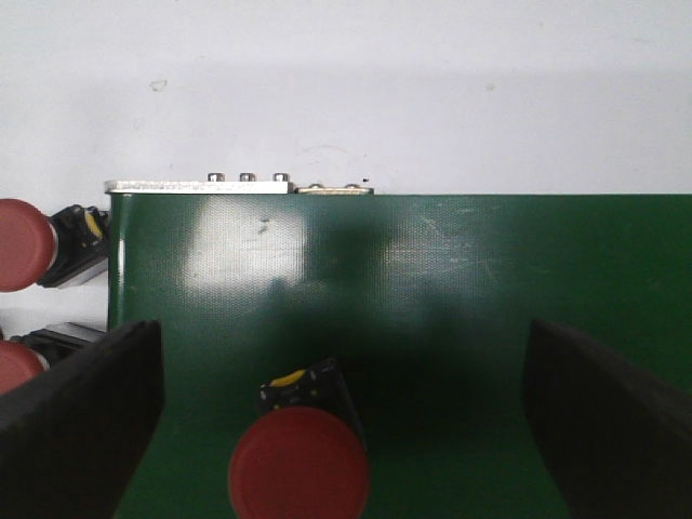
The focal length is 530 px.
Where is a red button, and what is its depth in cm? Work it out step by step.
Location: (298, 464)
Endpoints: (231, 462), (367, 462)
Size in pixels = 367 - 231 = 136 px
Physical size ≈ 3.7 cm
Depth = focal length * physical size / size in pixels = 530 * 3.7 / 136 = 14.4 cm
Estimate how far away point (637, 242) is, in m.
0.218
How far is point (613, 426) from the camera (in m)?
0.077
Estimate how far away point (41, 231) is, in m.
0.219
